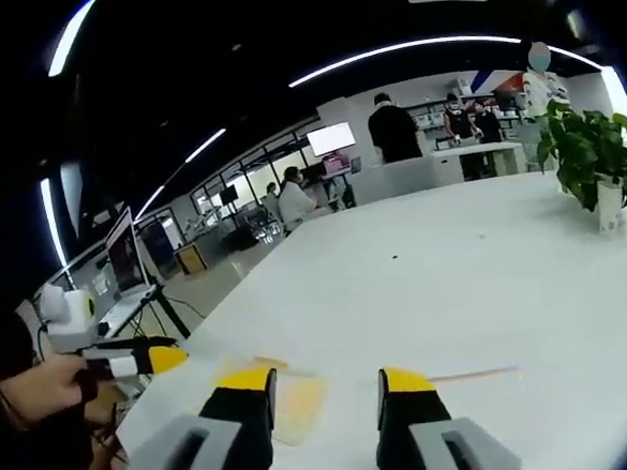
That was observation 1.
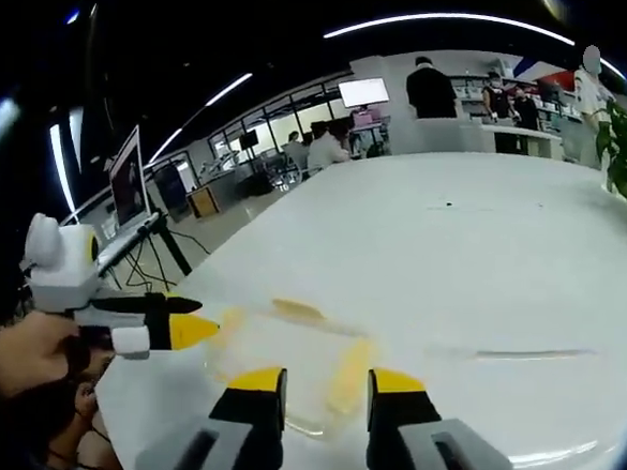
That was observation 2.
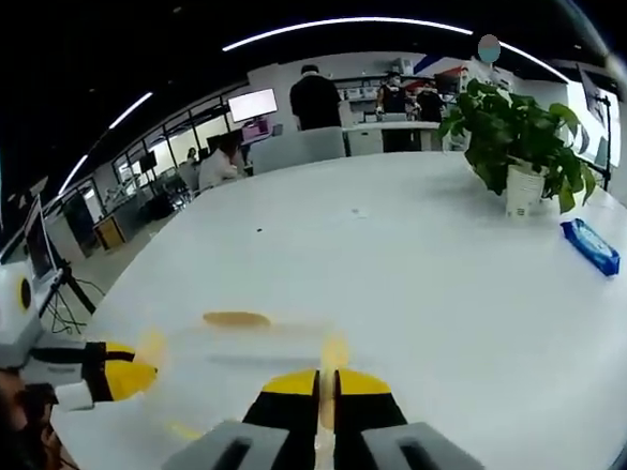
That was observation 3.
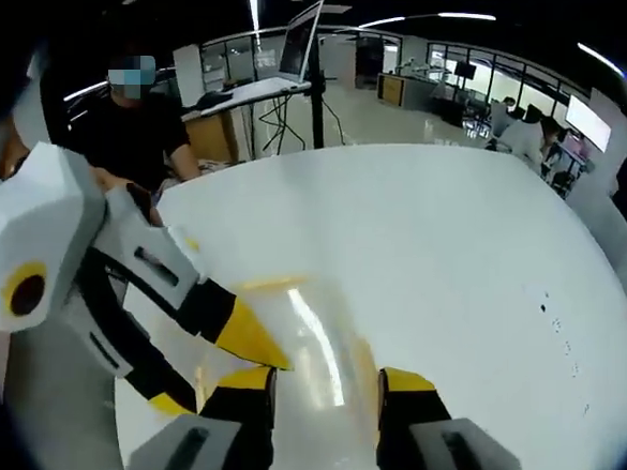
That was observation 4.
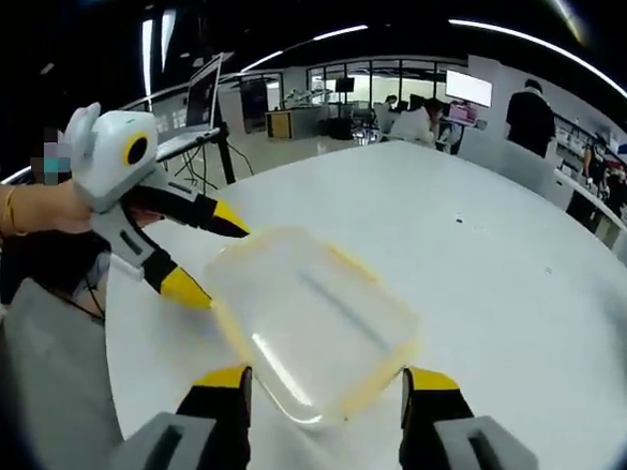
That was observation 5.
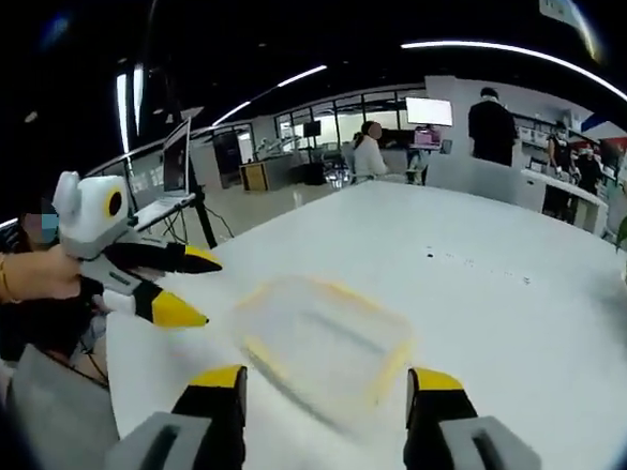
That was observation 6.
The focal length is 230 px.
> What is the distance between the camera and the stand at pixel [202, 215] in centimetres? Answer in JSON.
{"estimate_cm": 78}
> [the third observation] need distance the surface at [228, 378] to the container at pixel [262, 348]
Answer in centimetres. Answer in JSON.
{"estimate_cm": 5}
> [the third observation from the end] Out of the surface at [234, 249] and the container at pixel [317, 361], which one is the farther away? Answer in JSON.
{"estimate": "surface at [234, 249]"}
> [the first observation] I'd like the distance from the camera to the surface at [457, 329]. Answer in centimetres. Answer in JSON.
{"estimate_cm": 23}
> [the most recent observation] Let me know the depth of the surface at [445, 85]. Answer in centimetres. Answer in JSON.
{"estimate_cm": 257}
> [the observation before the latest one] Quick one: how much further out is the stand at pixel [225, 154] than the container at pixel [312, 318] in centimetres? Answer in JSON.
{"estimate_cm": 55}
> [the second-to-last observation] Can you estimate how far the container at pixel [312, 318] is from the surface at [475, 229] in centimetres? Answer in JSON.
{"estimate_cm": 34}
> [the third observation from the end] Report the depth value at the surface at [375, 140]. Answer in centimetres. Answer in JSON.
{"estimate_cm": 217}
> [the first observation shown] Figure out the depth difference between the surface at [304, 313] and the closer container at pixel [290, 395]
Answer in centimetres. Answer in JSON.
{"estimate_cm": 18}
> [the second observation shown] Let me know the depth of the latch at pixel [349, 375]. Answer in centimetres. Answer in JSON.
{"estimate_cm": 15}
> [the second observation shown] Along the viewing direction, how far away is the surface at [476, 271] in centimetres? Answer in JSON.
{"estimate_cm": 21}
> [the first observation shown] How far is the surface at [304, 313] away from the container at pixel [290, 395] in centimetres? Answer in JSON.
{"estimate_cm": 18}
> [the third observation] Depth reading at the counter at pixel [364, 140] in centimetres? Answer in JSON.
{"estimate_cm": 227}
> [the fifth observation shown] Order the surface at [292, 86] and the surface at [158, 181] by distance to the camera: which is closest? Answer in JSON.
{"estimate": "surface at [158, 181]"}
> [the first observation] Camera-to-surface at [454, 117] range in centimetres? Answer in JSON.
{"estimate_cm": 243}
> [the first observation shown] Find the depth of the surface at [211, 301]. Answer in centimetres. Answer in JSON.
{"estimate_cm": 242}
